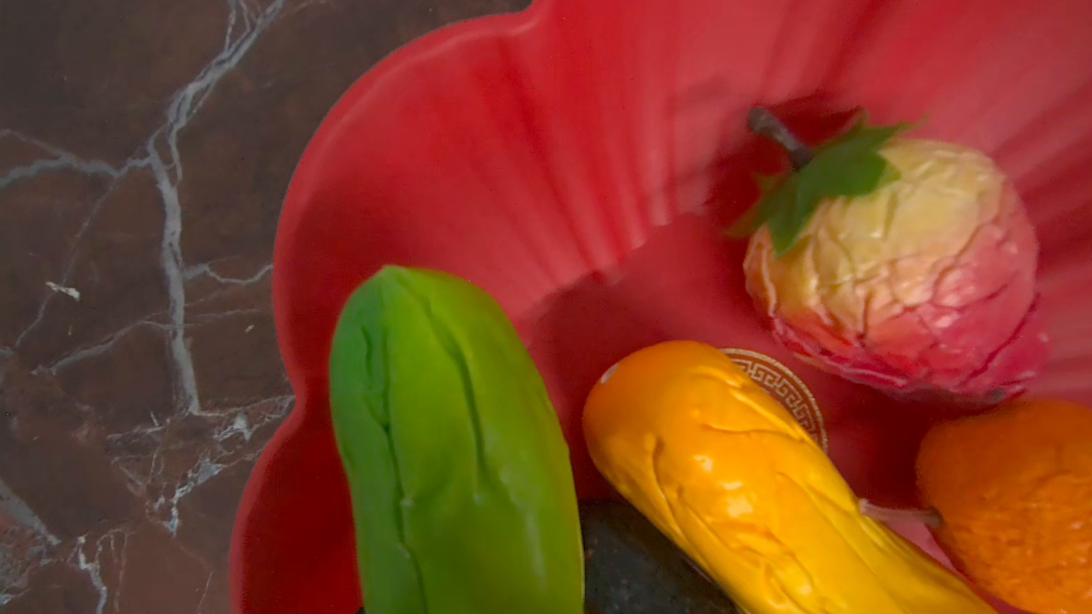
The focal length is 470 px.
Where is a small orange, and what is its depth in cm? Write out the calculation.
Location: (1036, 476)
Opposite edges: (1035, 400), (1035, 613)
Size in the image = 613 - 400 = 213 px
Actual size ≈ 4.5 cm
Depth = focal length * actual size / size in the image = 470 * 4.5 / 213 = 9.9 cm
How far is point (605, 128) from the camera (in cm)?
11.6
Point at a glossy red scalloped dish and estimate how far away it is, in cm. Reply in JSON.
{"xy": [539, 156], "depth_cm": 11.4}
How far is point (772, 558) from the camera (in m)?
0.10
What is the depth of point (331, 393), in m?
0.08
